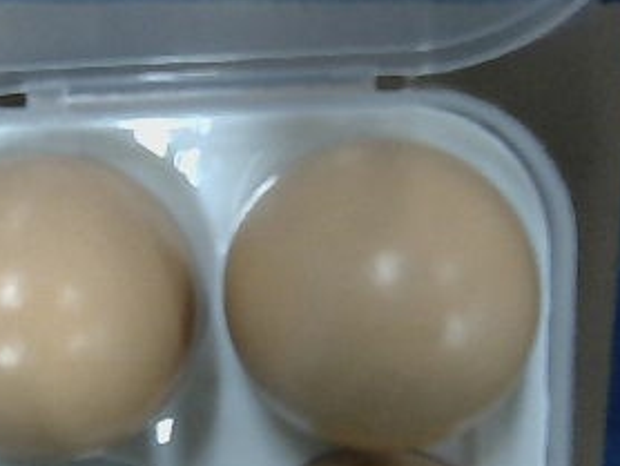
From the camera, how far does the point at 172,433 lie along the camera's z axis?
0.512 ft

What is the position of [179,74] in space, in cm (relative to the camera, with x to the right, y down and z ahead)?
(-1.8, -2.2, 14.7)

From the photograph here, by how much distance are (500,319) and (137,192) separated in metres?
0.051

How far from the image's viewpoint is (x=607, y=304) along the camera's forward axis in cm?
18.4

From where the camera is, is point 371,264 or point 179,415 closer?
point 371,264

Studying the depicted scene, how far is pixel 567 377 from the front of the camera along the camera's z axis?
0.181 metres

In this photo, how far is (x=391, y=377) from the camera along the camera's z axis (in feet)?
0.409

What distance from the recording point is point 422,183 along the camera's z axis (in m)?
0.129

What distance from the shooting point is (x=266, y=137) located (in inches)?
5.70

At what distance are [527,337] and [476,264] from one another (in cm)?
1.4

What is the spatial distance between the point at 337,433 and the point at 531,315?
2.9 cm

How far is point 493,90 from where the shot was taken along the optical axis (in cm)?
17.7

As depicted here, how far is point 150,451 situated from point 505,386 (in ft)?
0.187

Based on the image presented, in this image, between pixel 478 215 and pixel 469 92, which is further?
pixel 469 92

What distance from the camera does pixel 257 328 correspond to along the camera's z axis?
129 mm

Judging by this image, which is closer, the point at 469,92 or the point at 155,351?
the point at 155,351

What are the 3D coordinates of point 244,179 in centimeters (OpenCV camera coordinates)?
(-0.9, -0.7, 14.6)

